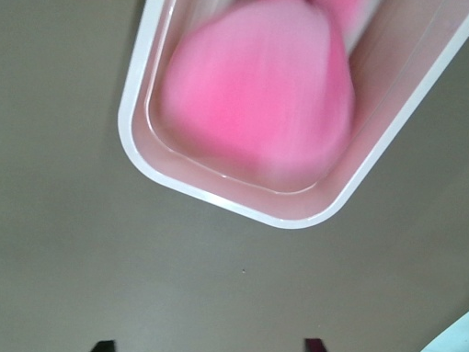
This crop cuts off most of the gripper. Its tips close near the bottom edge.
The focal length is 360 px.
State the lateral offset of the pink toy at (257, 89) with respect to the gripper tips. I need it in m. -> 0.035 m to the right.
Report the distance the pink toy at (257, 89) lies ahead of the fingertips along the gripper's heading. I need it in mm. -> About 193 mm.
